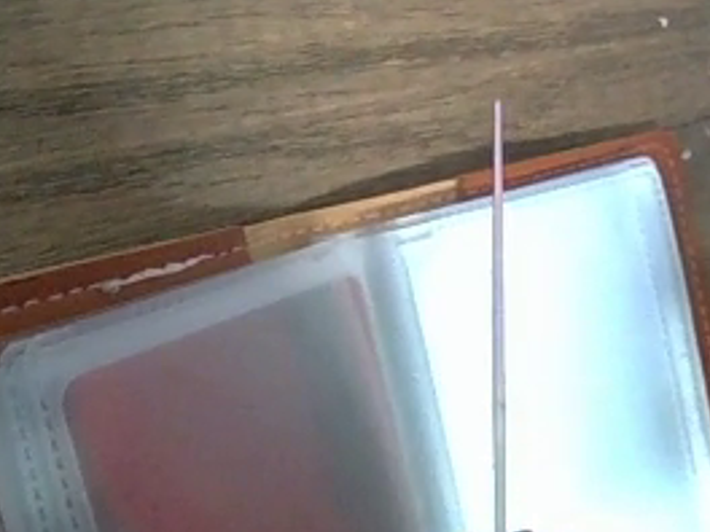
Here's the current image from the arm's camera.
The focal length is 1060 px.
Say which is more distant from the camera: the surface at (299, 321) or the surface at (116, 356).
It's the surface at (299, 321).
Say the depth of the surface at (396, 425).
I'd say 15.7 cm.
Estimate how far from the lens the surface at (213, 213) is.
Close to 15.5 cm.
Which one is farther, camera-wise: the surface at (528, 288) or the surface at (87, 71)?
My answer is the surface at (528, 288).
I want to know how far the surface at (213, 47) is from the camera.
Its depth is about 15.7 cm.
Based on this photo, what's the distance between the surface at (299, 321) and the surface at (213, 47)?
roughly 4.3 cm
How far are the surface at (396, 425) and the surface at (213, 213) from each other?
My estimate is 4.1 cm.
